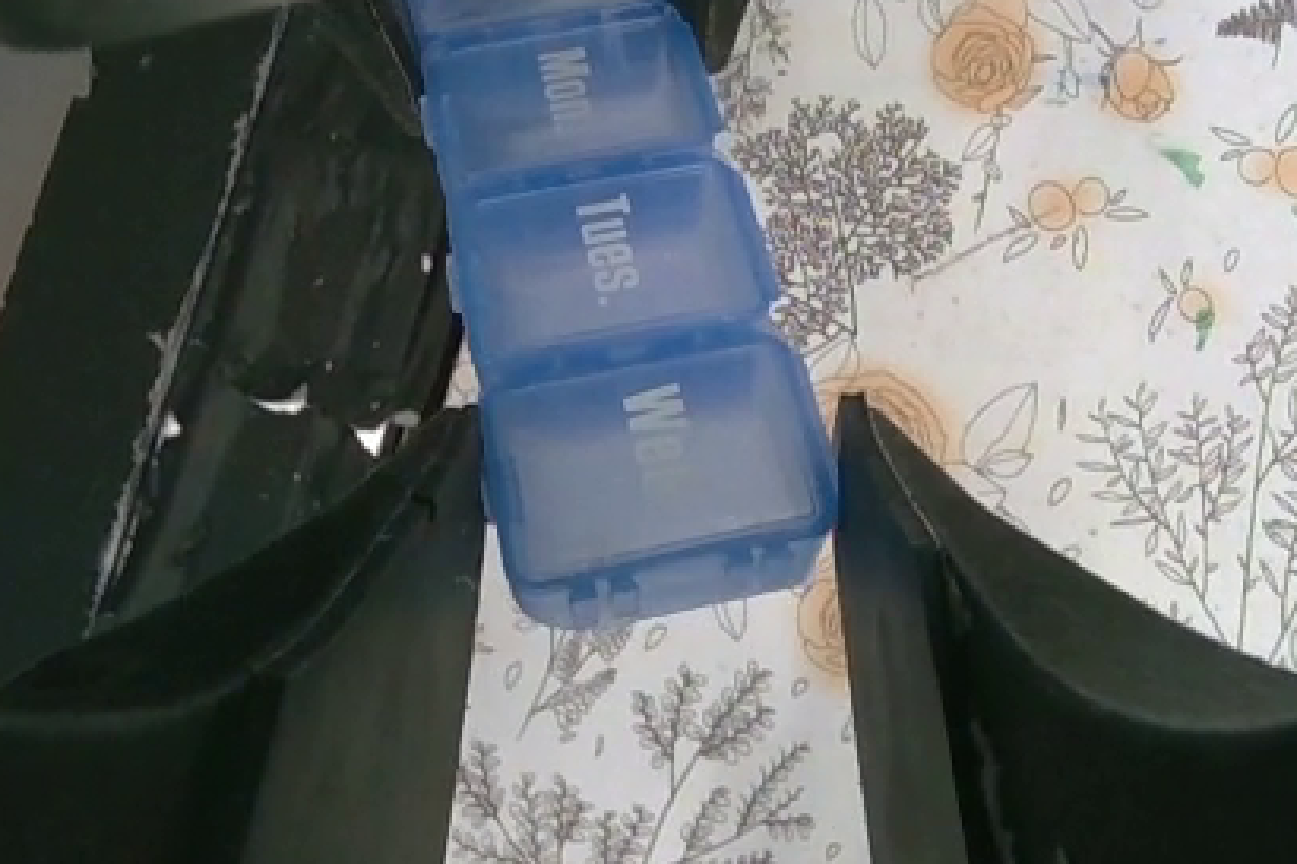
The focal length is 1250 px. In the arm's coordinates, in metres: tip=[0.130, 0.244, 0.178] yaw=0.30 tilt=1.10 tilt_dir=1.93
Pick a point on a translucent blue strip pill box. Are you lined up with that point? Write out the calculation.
Translucent blue strip pill box: at (656, 444)
Spot straight below the gripper: (663, 436)
Error right in the image ≈ 0.000 m
Error up in the image ≈ -0.001 m
Image right, in the arm's axes = (cos(yaw), sin(yaw)) = (cos(0.30), sin(0.30)) = (0.955, 0.296)
Image up, in the arm's axes = (-sin(yaw), cos(yaw)) = (-0.296, 0.955)
Move = error right * image right + error up * image up = 0.000 * (0.955, 0.296) + (-0.001) * (-0.296, 0.955) = (0.000, -0.001) m
New position = tip + move = (0.130, 0.244) + (0.000, -0.001) = (0.130, 0.243) m
Length of the move = sqrt(0.000^2 + (-0.001)^2) = 0.001 m
Lined up (within 0.02 m)? 0.001 < 0.02, so yes
